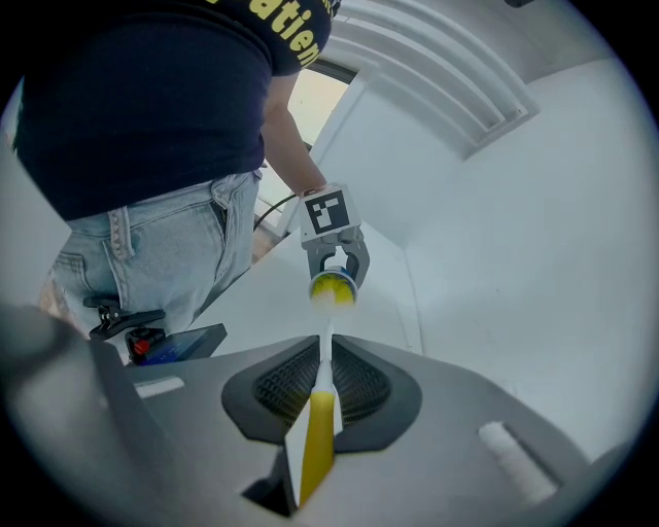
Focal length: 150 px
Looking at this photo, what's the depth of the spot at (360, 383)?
2.9 inches.
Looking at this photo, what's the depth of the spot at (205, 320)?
8.8 inches.
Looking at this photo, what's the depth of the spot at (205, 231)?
5.3 inches.
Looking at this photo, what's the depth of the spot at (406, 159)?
39.5 inches.
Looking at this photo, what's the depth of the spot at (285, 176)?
10.9 inches.
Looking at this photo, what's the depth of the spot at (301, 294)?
15.0 inches.
